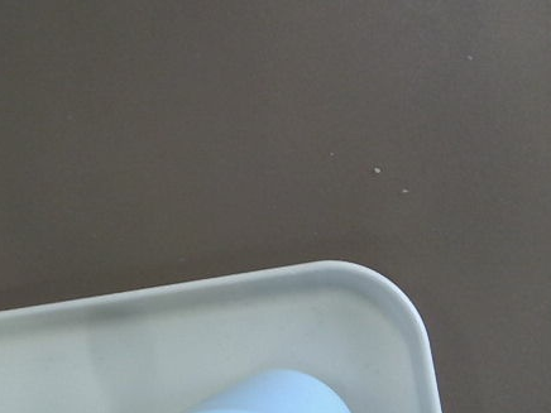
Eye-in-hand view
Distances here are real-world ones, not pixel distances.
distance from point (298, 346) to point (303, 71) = 11 centimetres.
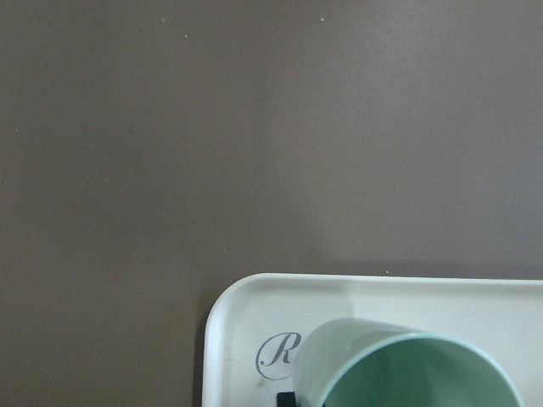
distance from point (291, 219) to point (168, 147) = 9 centimetres.
